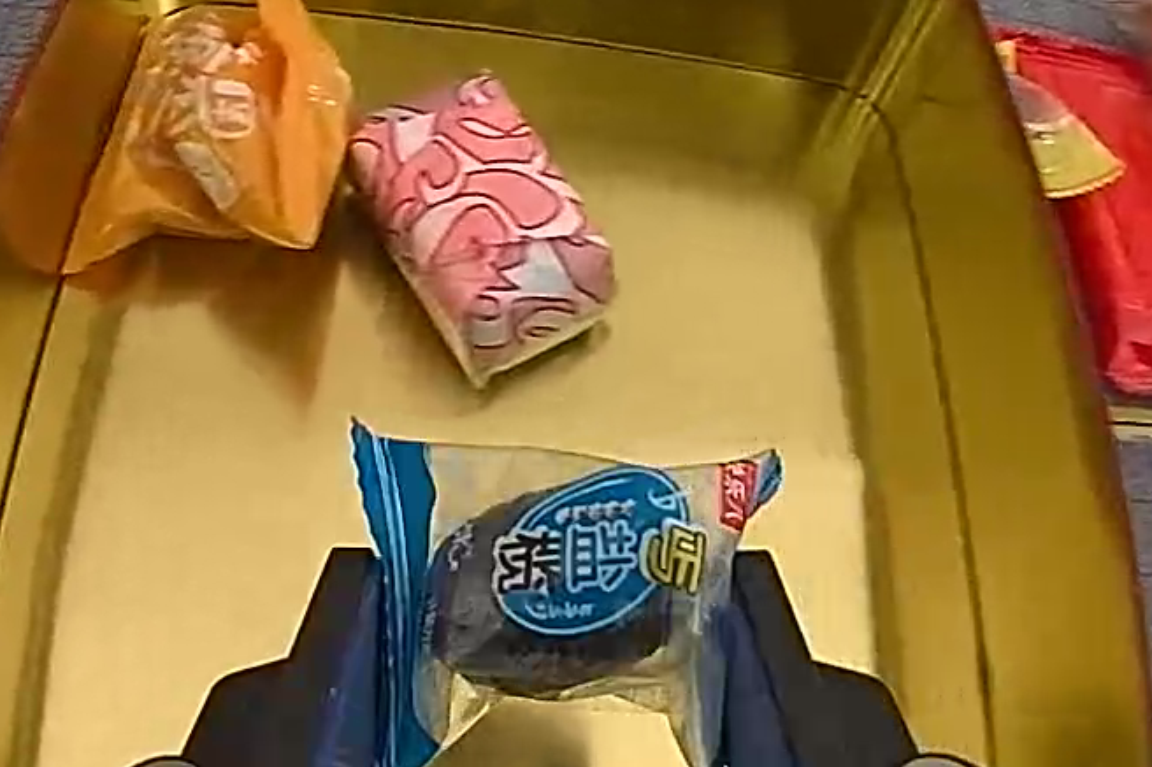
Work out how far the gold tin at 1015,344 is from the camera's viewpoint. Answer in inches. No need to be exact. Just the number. 7
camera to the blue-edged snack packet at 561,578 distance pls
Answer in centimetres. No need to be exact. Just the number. 11
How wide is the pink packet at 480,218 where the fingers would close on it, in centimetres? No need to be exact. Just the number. 3
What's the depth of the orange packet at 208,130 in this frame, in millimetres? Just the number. 178
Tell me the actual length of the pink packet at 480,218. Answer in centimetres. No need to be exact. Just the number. 5
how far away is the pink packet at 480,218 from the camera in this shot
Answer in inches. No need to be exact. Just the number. 7
